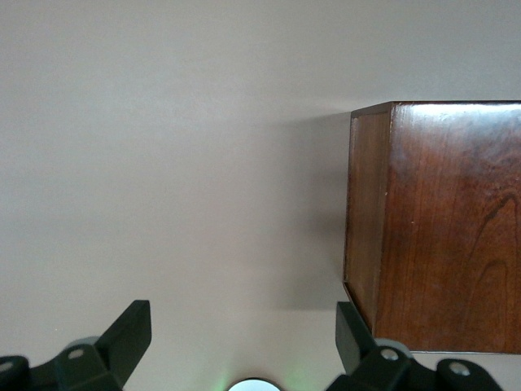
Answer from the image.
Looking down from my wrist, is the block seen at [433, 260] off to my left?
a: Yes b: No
b
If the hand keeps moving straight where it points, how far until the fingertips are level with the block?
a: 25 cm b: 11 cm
a
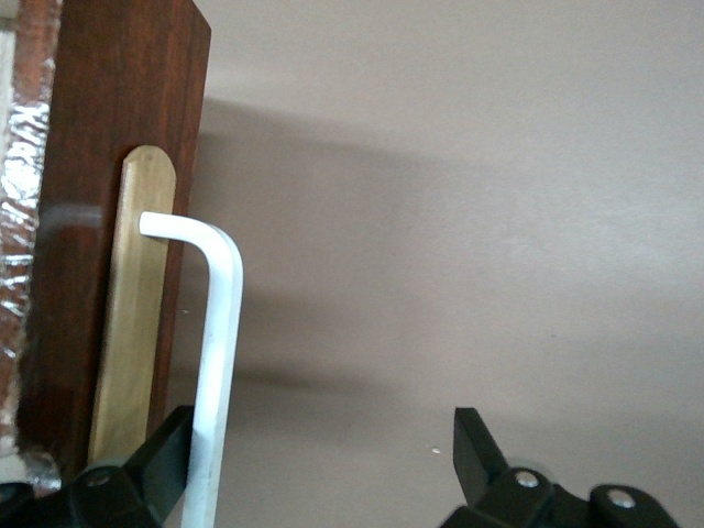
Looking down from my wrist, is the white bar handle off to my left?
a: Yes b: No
a
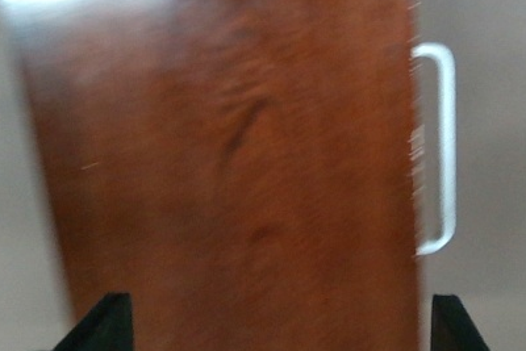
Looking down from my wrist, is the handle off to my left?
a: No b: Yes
a
